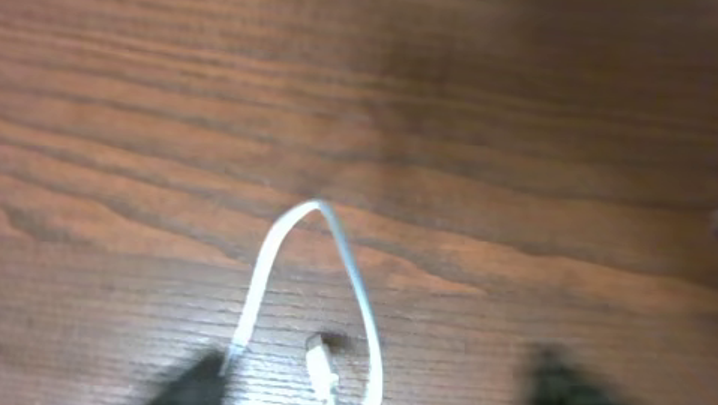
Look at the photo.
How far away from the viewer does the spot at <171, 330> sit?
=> The spot at <171, 330> sits about 211 mm away.
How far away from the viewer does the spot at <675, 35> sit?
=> The spot at <675, 35> sits about 215 mm away.
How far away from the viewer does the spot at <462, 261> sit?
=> The spot at <462, 261> sits about 212 mm away.
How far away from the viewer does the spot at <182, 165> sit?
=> The spot at <182, 165> sits about 213 mm away.
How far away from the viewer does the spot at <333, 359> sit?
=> The spot at <333, 359> sits about 211 mm away.
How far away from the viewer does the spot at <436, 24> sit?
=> The spot at <436, 24> sits about 215 mm away.
